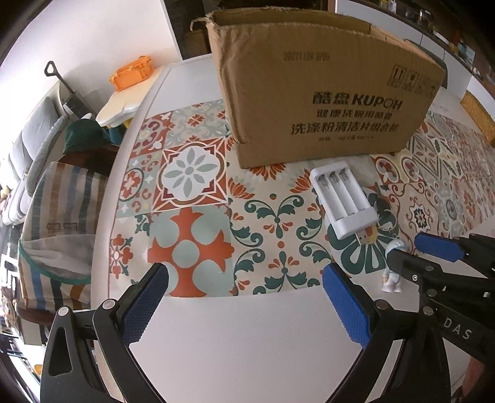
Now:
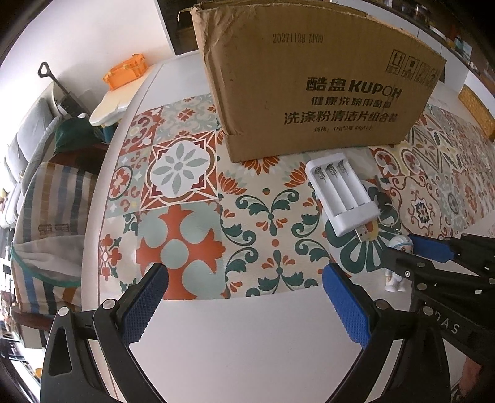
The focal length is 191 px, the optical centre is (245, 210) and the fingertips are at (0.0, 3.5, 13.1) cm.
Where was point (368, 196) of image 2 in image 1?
[368, 202]
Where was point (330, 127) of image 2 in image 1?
[334, 137]
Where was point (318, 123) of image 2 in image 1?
[323, 133]
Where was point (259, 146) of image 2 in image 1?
[267, 154]
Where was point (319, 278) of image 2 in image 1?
[320, 278]
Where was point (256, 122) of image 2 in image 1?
[265, 132]
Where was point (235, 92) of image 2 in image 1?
[247, 105]
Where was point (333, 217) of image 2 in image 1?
[335, 221]
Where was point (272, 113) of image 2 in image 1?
[280, 124]
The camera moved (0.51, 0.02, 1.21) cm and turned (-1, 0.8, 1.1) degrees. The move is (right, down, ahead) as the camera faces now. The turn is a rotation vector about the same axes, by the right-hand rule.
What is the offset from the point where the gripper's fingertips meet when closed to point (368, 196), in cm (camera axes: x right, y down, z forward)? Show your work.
In image 1: (368, 202)
Lens distortion: too large to triangulate
Estimated depth ≈ 15.3 cm
Right of the camera ≈ 11.6 cm
Down from the camera ≈ -1.3 cm
From the fingertips = (right, down, depth) − fingertips = (11.6, -1.3, 15.3) − (0.0, 3.5, 13.1) = (11.6, -4.8, 2.2) cm
Between the fingers? no
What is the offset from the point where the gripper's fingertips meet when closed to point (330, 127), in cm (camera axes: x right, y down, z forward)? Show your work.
In image 1: (334, 137)
Lens distortion: too large to triangulate
Estimated depth ≈ 15.4 cm
Right of the camera ≈ 8.0 cm
Down from the camera ≈ -7.9 cm
From the fingertips = (right, down, depth) − fingertips = (8.0, -7.9, 15.4) − (0.0, 3.5, 13.1) = (8.0, -11.4, 2.3) cm
Between the fingers? no
